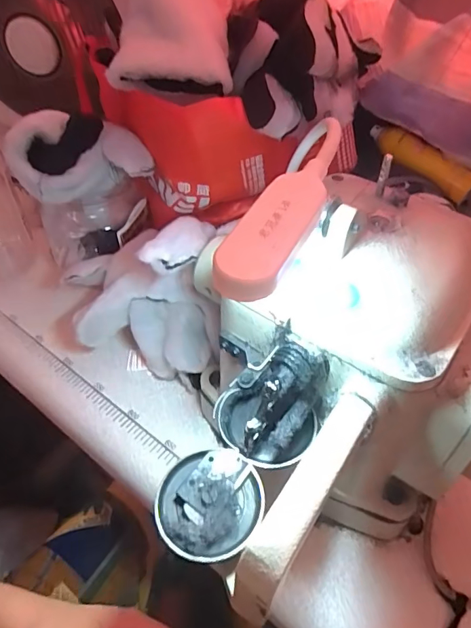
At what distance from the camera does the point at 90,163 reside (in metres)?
0.447

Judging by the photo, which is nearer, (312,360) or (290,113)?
(312,360)

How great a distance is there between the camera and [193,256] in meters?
0.378

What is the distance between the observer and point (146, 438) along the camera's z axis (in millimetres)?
434

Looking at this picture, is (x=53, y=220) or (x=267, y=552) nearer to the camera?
(x=267, y=552)

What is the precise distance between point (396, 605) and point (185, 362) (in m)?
0.260

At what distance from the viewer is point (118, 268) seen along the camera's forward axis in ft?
1.595

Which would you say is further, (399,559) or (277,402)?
(399,559)

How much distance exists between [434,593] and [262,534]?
0.785 feet

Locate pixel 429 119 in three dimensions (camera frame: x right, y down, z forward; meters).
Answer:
(0.236, -0.237, 0.516)

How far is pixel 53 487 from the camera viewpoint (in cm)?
120.1

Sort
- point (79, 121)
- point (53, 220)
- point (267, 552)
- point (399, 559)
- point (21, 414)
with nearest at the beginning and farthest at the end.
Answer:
1. point (267, 552)
2. point (399, 559)
3. point (79, 121)
4. point (53, 220)
5. point (21, 414)

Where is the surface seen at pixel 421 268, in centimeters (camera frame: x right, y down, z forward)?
(10.8, -2.7, 25.2)

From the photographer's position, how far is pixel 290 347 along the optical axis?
264 millimetres

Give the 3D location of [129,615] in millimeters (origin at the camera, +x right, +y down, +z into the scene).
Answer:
(-74, 211, 333)

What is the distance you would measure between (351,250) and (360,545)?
25.4cm

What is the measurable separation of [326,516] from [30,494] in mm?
1039

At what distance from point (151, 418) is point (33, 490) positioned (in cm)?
92.4

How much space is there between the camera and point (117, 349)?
1.631 ft

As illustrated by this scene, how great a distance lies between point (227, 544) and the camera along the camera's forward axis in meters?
0.240

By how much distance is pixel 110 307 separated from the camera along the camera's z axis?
0.452 m

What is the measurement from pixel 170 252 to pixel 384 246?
0.604 ft

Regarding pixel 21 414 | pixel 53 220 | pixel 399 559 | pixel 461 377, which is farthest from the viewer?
pixel 21 414
